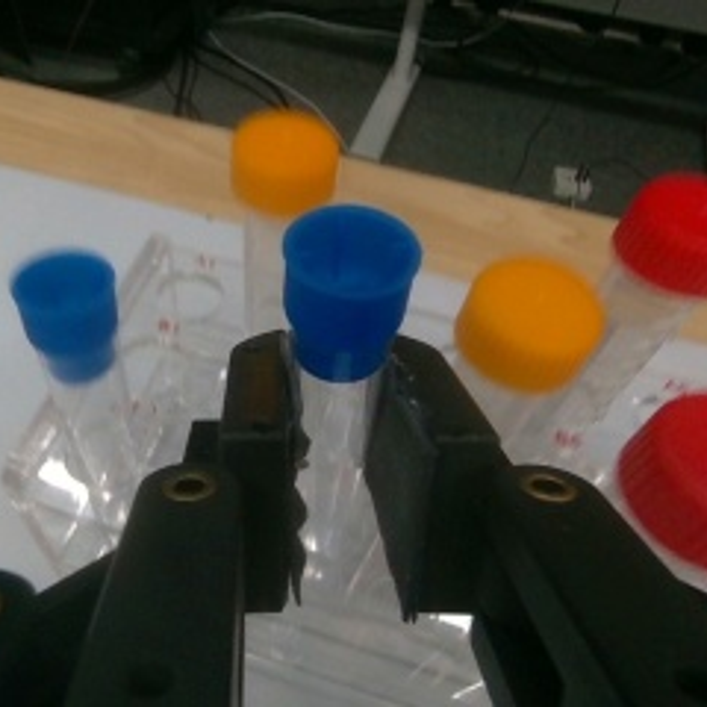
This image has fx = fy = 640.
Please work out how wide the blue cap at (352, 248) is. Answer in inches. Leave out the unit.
0.5
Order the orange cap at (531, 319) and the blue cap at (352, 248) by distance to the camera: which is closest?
blue cap
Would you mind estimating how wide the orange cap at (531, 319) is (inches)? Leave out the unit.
0.8
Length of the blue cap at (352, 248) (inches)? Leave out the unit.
0.8
